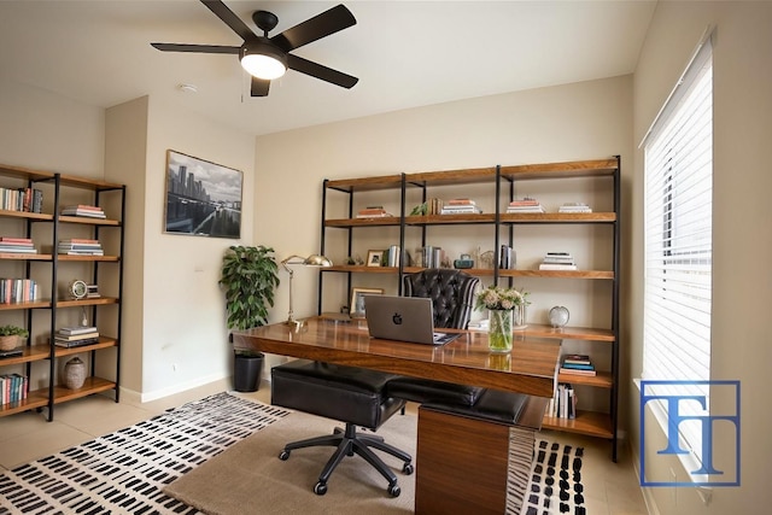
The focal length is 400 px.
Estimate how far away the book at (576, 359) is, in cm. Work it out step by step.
Endpoints: (563, 358), (589, 358)
Actual size ≈ 19.1 cm
Size in pixels = 589 - 563 = 26 px
Depth = focal length · actual size / size in pixels = 400 · 19.1 / 26 = 293.8 cm
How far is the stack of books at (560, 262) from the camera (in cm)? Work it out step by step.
Endpoints: (538, 266), (576, 267)
Actual size ≈ 27.6 cm
Size in pixels = √((576 - 538)² + (267 - 266)²) = 38 px
Depth = focal length · actual size / size in pixels = 400 · 27.6 / 38 = 290.5 cm
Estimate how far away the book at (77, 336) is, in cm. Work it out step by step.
Endpoints: (55, 336), (98, 335)
Actual size ≈ 35.9 cm
Size in pixels = √((98 - 55)² + (336 - 335)²) = 43 px
Depth = focal length · actual size / size in pixels = 400 · 35.9 / 43 = 334.0 cm
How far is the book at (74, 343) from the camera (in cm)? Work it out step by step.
Endpoints: (55, 343), (98, 342)
Actual size ≈ 36.3 cm
Size in pixels = √((98 - 55)² + (343 - 342)²) = 43 px
Depth = focal length · actual size / size in pixels = 400 · 36.3 / 43 = 337.7 cm
